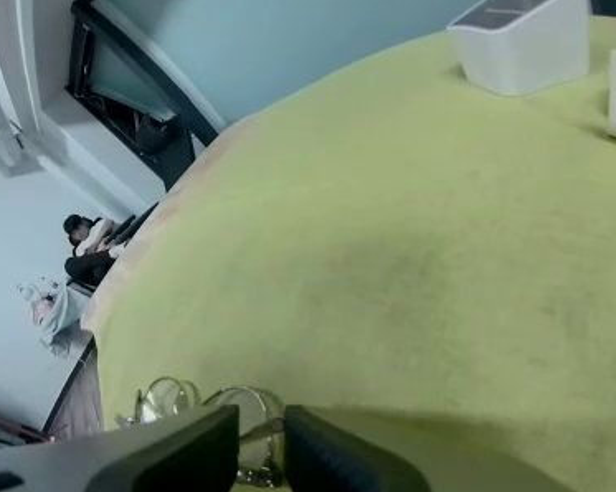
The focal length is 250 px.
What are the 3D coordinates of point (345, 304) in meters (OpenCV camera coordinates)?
(0.021, 0.031, 0.134)

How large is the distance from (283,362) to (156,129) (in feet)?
4.09

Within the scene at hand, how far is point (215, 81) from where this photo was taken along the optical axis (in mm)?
1084

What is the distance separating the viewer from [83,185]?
1764 millimetres

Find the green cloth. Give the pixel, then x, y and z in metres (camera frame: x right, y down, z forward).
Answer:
[463,243], at (0.080, -0.003, 0.124)

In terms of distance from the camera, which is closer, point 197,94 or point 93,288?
point 197,94

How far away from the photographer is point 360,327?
121 mm

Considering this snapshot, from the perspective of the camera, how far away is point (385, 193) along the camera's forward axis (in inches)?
7.08

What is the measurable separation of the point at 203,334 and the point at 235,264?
0.07m

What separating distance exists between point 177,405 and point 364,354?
0.13 meters

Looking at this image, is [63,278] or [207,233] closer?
[207,233]

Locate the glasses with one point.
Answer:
(162, 398)

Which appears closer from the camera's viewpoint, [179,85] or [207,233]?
[207,233]

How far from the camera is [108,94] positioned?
4.708ft

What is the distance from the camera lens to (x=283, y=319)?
0.15 metres

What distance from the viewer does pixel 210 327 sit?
0.579ft

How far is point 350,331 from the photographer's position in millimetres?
122

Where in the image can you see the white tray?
(524,27)

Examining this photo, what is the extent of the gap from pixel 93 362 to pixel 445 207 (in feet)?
9.96

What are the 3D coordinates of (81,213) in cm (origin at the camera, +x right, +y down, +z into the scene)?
(-230.2, -42.3, 193.5)
